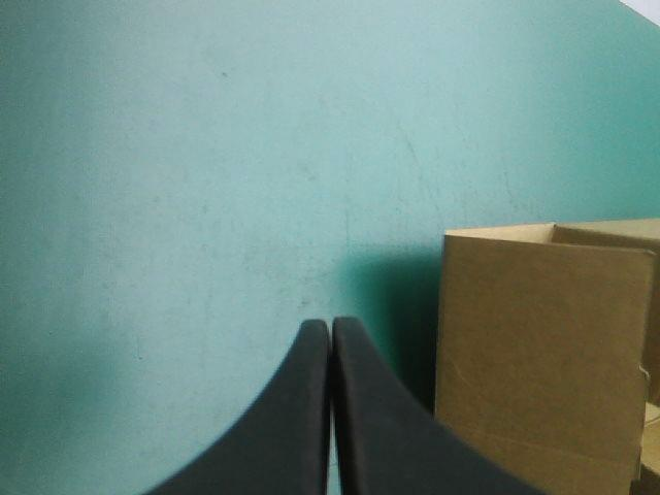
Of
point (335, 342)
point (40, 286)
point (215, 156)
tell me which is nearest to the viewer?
point (335, 342)

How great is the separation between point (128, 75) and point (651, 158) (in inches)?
20.94

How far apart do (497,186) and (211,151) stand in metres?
0.239

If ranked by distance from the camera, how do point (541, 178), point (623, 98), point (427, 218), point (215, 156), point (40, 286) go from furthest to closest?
point (623, 98) → point (541, 178) → point (427, 218) → point (215, 156) → point (40, 286)

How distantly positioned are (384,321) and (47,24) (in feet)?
0.827

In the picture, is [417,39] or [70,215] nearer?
[70,215]

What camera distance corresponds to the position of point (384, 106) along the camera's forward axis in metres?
0.369

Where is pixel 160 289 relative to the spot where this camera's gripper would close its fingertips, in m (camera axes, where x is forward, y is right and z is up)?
(0.142, -0.086, -0.003)

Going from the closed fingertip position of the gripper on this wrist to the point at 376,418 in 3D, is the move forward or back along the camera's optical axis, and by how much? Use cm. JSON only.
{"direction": "back", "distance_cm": 4.4}

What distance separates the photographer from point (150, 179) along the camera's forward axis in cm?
27.1

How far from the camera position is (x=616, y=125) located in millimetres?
528

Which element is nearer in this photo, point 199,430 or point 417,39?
point 199,430

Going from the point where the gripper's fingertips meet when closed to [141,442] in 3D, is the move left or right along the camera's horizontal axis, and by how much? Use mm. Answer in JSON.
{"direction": "left", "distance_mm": 89}

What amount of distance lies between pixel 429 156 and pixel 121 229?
226 millimetres

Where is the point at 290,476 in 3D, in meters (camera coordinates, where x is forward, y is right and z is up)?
(0.061, -0.004, -0.030)

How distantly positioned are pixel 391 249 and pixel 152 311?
0.161 m

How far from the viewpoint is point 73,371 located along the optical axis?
0.771ft

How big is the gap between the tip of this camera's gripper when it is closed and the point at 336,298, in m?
0.196

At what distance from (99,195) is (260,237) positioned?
3.46 inches

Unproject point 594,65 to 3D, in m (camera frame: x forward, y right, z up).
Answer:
(0.530, 0.276, 0.162)

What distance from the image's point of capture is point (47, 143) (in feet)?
0.817

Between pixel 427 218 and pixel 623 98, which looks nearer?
pixel 427 218

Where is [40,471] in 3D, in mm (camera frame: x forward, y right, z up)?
(221, -122, -107)

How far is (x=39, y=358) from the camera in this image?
22.9cm

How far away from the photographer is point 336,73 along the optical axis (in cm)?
35.3

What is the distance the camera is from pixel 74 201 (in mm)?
250

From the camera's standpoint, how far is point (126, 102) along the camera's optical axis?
0.273 m
